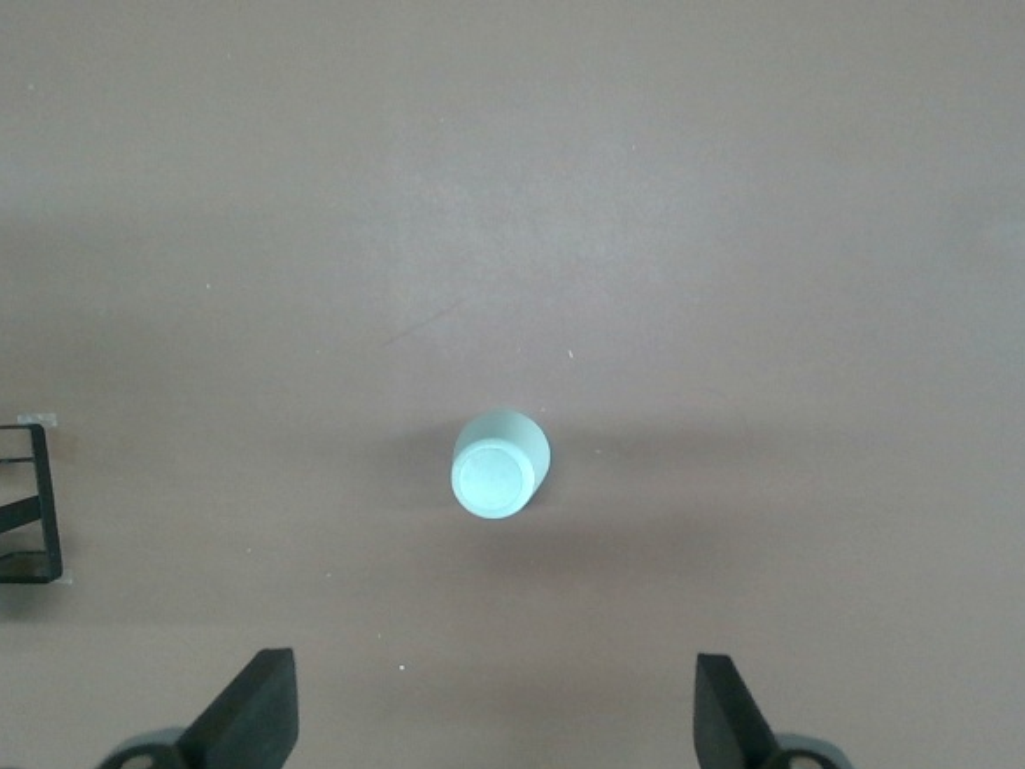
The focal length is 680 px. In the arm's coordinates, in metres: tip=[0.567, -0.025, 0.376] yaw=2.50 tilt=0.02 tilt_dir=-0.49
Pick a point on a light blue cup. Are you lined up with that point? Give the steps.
Light blue cup: at (501, 454)
Where the gripper would land: (537, 451)
Error right in the image ~ -0.023 m
Error up in the image ~ 0.004 m
Image right, in the arm's axes = (cos(yaw), sin(yaw)) = (cos(2.50), sin(2.50)) = (-0.801, 0.598)
Image up, in the arm's axes = (-sin(yaw), cos(yaw)) = (-0.598, -0.801)
Move = error right * image right + error up * image up = -0.023 * (-0.801, 0.598) + 0.004 * (-0.598, -0.801) = (0.016, -0.017) m
Goal = tip + move = (0.567, -0.025) + (0.016, -0.017) = (0.583, -0.042) m
Length of the move = sqrt(0.016**2 + (-0.017)**2) = 0.023 m
Lined up (within 0.02 m)? 0.023 >= 0.02, so no
